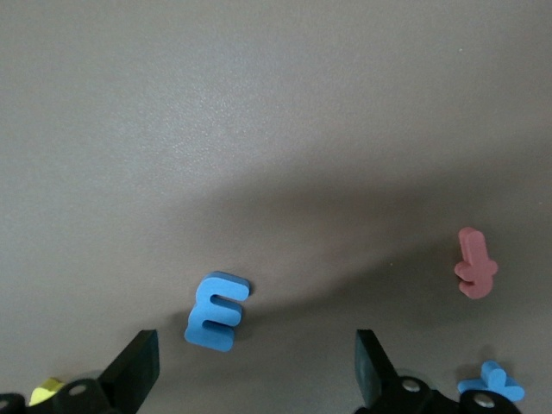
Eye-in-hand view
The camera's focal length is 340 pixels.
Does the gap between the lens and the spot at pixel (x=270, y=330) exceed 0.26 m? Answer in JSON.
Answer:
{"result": false}
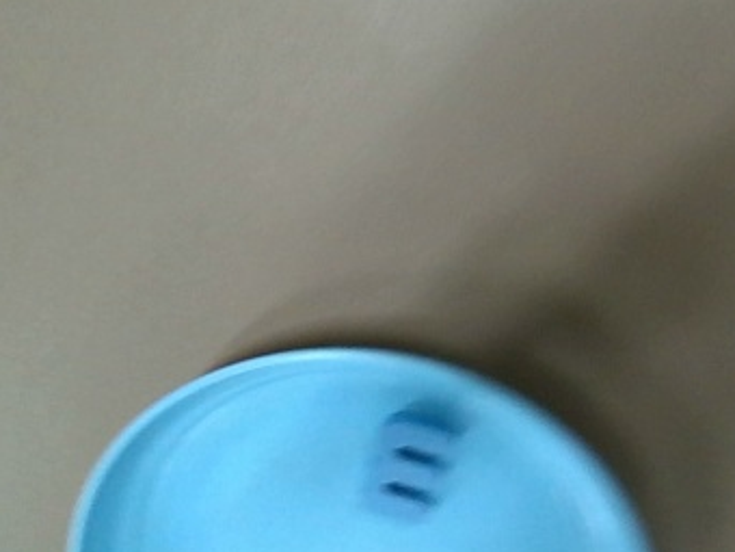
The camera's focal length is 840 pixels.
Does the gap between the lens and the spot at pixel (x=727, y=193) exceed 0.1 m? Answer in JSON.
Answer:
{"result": true}
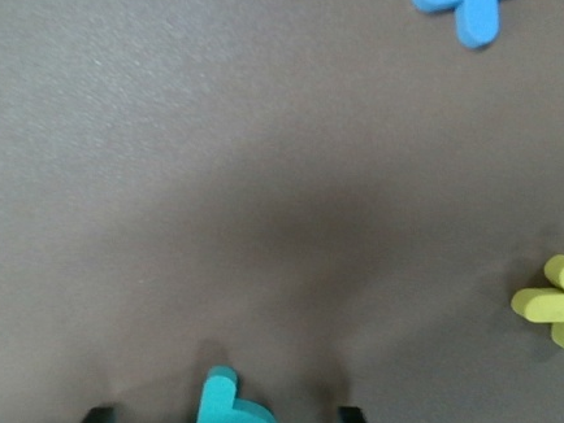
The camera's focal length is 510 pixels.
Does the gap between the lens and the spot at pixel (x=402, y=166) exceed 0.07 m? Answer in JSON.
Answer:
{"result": true}
